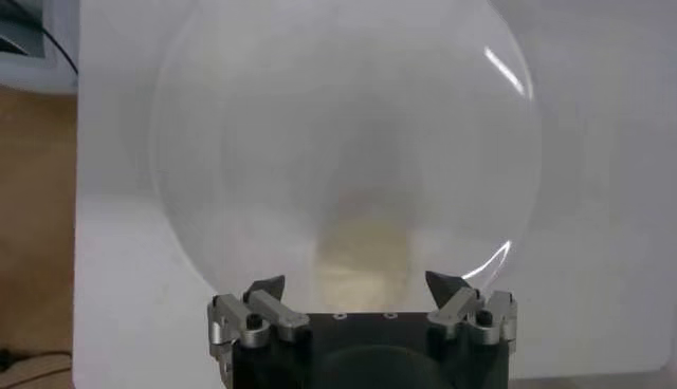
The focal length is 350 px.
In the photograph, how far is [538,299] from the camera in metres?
0.370

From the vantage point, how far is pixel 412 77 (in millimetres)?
299

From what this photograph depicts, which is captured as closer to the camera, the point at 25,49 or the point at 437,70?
the point at 437,70

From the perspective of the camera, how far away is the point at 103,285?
0.894 feet

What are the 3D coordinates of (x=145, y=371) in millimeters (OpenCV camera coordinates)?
(-162, 142, 286)

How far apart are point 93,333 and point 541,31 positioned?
474mm

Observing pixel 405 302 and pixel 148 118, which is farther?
pixel 405 302

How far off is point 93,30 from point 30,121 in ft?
3.105

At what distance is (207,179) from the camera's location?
0.901ft

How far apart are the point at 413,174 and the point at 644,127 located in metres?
0.273

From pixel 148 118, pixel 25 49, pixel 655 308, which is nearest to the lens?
pixel 148 118

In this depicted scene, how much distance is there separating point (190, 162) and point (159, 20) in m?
0.109

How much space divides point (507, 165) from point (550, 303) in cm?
17.0

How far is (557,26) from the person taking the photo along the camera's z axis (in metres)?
0.336

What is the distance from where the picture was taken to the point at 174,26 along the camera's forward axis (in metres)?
0.266

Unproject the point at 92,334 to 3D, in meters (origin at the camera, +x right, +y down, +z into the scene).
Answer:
(-0.198, 0.107, 0.275)

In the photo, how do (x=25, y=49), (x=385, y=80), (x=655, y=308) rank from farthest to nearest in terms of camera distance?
(x=25, y=49) → (x=655, y=308) → (x=385, y=80)

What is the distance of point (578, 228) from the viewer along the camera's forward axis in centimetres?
37.0

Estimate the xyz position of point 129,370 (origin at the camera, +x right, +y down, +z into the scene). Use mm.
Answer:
(-173, 140, 283)

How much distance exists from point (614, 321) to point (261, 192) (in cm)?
41.7

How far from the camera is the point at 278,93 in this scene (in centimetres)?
27.9

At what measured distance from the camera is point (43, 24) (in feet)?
2.271
